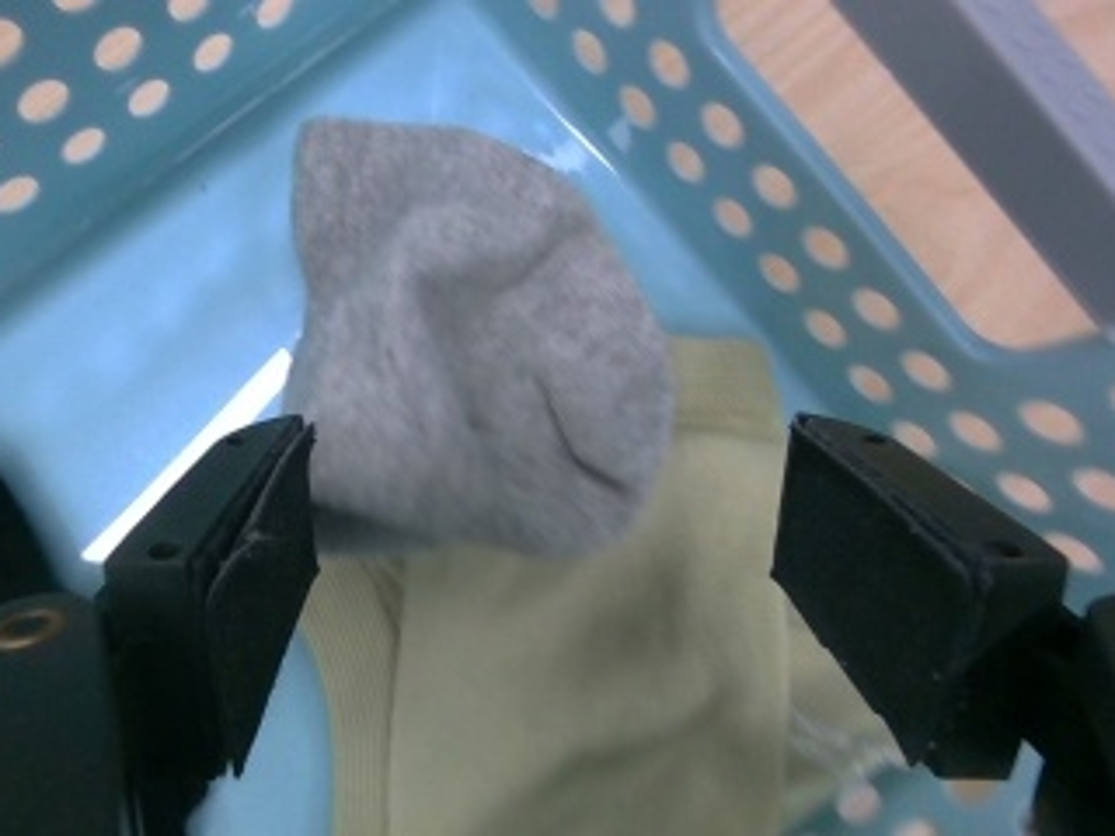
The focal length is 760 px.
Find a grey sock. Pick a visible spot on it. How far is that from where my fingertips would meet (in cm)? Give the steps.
Where the fingertips would meet: pixel (538, 468), depth ≈ 11.4 cm
Grey sock: pixel (482, 388), depth ≈ 13.6 cm
Forward = object depth - fingertip depth = 13.6 - 11.4 = 2.2 cm
Right of the fingertips ≈ -0.8 cm
Down from the fingertips ≈ -1.3 cm
Straight-line distance = √(forward² + right² + down²) = √(2.2² + (-0.8)² + (-1.3)²) = 2.7 cm
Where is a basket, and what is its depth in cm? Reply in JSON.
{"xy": [19, 273], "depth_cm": 15.3}
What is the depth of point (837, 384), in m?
0.165
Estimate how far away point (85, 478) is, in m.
0.154
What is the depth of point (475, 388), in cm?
13.5
